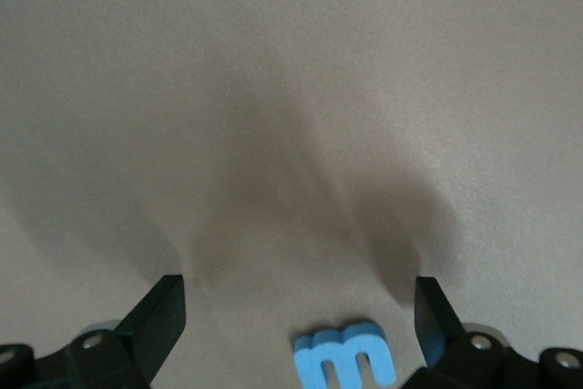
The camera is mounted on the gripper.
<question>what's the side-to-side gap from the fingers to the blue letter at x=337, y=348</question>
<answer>Right by 0.015 m.</answer>
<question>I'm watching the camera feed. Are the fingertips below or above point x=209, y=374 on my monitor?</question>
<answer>Above.</answer>
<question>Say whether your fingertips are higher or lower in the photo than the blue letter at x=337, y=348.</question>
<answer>Higher.</answer>
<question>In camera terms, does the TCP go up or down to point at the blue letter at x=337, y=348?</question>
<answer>Down.</answer>
